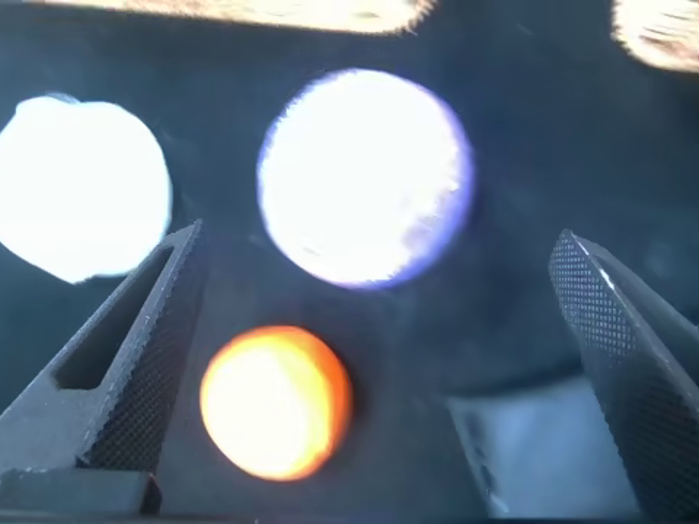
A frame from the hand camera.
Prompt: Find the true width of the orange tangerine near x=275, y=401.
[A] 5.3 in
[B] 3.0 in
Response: B

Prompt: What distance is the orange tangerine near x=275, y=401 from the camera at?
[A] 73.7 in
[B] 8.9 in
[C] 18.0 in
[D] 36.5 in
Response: B

